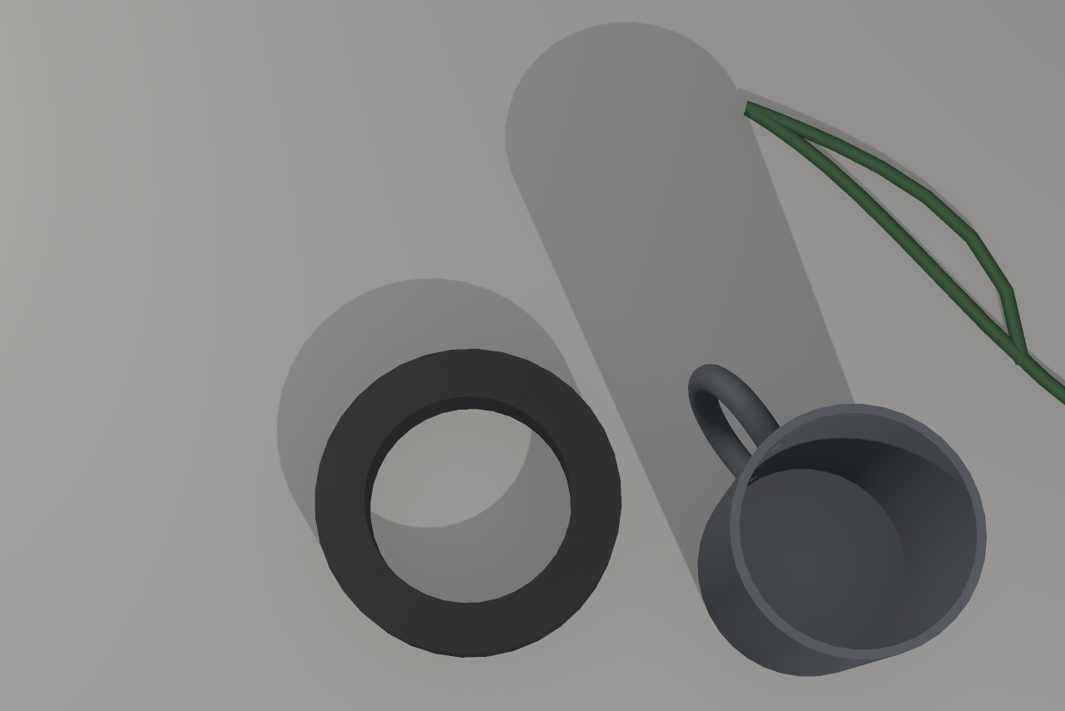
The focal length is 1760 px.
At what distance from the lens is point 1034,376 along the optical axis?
0.675 m

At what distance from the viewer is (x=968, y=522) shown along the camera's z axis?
0.561 meters

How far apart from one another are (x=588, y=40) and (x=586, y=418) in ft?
0.529

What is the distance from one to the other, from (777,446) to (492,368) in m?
0.127

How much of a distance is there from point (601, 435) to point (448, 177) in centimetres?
12.5

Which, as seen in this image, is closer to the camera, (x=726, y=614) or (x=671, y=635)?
(x=726, y=614)

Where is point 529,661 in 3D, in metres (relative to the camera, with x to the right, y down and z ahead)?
(-0.001, 0.114, 0.656)

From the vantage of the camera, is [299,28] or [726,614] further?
[299,28]

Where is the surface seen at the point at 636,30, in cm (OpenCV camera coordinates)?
(4.2, -13.1, 71.2)

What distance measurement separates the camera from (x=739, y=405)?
0.576 m

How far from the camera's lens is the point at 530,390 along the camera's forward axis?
0.654m

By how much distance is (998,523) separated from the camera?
2.187 feet

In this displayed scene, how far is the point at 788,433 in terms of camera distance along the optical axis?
56.0 centimetres

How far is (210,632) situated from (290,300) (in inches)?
5.14

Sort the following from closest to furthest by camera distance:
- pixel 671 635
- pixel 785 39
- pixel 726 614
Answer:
pixel 726 614 < pixel 671 635 < pixel 785 39

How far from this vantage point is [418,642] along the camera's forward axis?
0.634 metres

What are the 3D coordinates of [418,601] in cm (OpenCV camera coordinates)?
(-4.1, 8.9, 63.7)

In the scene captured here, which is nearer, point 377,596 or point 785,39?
point 377,596

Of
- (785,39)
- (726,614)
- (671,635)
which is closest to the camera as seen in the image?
(726,614)

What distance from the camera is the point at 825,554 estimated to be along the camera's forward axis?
66.0cm

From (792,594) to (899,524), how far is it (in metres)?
0.047

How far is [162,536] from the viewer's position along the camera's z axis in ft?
2.187

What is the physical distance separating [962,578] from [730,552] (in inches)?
2.93
